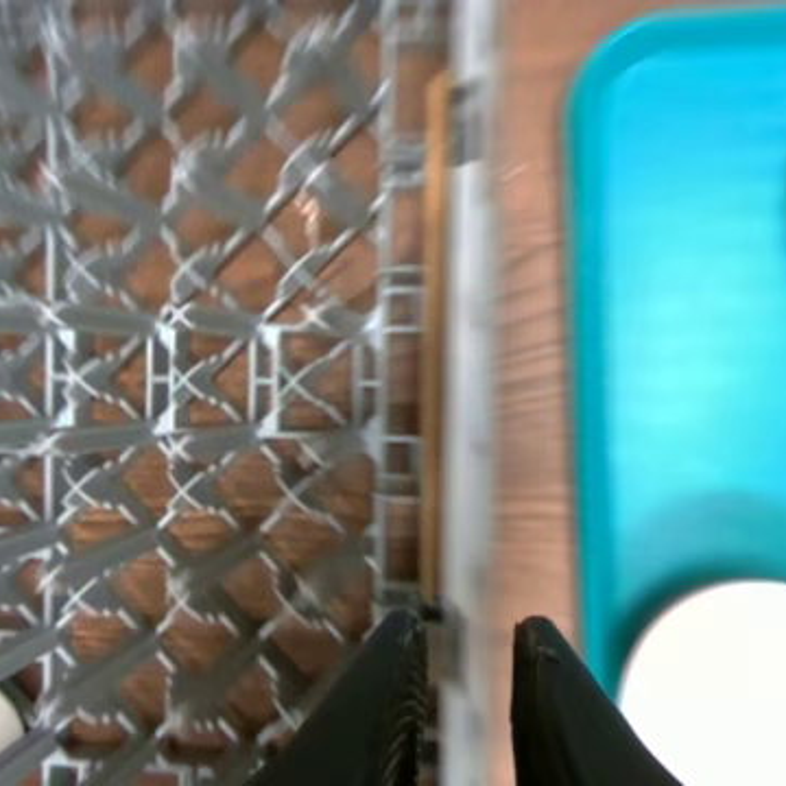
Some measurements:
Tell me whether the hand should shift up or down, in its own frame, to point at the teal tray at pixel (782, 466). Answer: For pointing at the teal tray at pixel (782, 466), the required vertical shift in the end effector's frame is down.
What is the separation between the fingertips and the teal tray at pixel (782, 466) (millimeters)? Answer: About 294 millimeters from the teal tray at pixel (782, 466).
